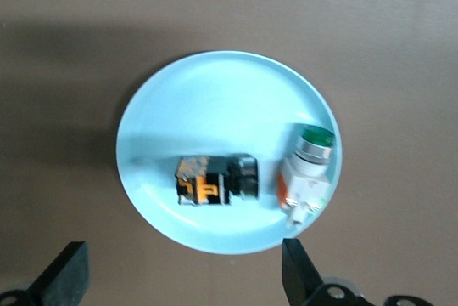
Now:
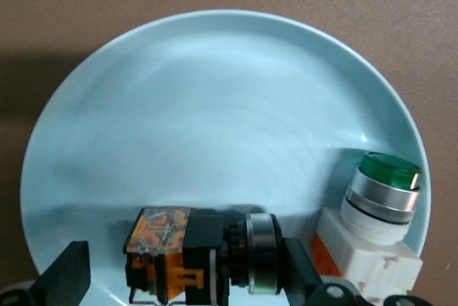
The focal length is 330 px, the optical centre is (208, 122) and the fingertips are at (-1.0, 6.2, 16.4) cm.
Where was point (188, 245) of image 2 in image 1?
[208, 173]
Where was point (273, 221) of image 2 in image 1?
[255, 162]
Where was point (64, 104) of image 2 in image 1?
[139, 98]
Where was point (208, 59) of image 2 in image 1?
[219, 73]
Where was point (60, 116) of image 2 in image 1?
[136, 105]
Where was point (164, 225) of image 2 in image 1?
[195, 164]
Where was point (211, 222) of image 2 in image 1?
[221, 162]
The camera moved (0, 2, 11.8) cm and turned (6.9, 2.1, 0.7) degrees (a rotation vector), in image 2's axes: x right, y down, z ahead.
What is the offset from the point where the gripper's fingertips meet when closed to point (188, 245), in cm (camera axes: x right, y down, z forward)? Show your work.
Same point in image 1: (208, 173)
Lens distortion: small, but the shift is too small to rely on once the turn is undone
Estimated depth ≈ 13.3 cm
Right of the camera = (x - centre x) × depth / focal length = (188 - 208) × 13.3 / 330 = -0.8 cm
Down from the camera = (y - centre y) × depth / focal length = (245 - 122) × 13.3 / 330 = 5.0 cm
Offset = (right, down, depth) - fingertips = (-0.8, 5.0, 13.3) - (-1.0, 6.2, 16.4) = (0.2, -1.2, -3.1) cm
Between the fingers? maybe
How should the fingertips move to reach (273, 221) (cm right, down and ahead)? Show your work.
Same point in image 1: (255, 162)
Lens distortion: small
Corrected for the turn = (255, 162) rotated by (-6.9, -2.1, -0.7) degrees = (244, 202)
Disparity in x = 244 - 273 = -29 px
Pixels from centre = 244 - 208 = 36 px
Depth = (focal length × move right - pixels from centre × move ahead) / disparity = (330 × 0 - 36 × 11.8) / (-29) = (0 - 424.8) / (-29) = -424.8 / (-29) = 14.6 cm
Right of the camera = (x - centre x) × depth / focal length = (273 - 208) × 14.6 / 330 = 2.9 cm
Down from the camera = (y - centre y) × depth / focal length = (221 - 122) × 14.6 / 330 = 4.4 cm
Offset = (right, down, depth) - fingertips = (2.9, 4.4, 14.6) - (-1.0, 6.2, 16.4) = (3.9, -1.8, -1.8) cm
Between the fingers? no
